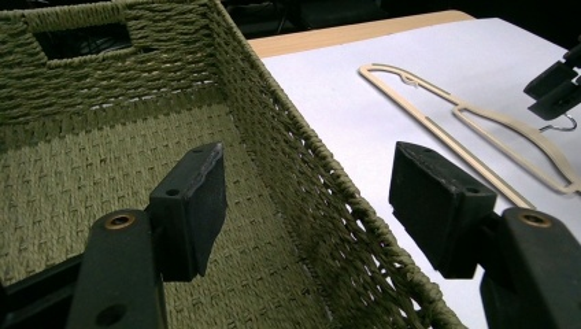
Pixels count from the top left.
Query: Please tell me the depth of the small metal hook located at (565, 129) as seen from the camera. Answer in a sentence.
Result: In this image, the depth of the small metal hook located at (565, 129) is roughly 39.0 cm.
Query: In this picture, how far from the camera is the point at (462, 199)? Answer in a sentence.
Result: In this image, the depth of the point at (462, 199) is roughly 7.4 cm.
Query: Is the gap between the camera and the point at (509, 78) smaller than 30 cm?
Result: No.
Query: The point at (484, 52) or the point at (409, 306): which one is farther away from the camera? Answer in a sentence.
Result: Comparing the point at (409, 306) and the point at (484, 52), the more distant object is the point at (484, 52).
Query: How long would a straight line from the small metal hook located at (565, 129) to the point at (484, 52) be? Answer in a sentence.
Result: As the crow flies, the small metal hook located at (565, 129) to the point at (484, 52) is 19.9 cm.
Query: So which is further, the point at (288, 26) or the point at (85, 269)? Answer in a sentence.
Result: Given the point at (288, 26) and the point at (85, 269), the farther one from the lens is the point at (288, 26).
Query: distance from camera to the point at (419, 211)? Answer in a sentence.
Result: The point at (419, 211) sits 9.1 cm from the camera.
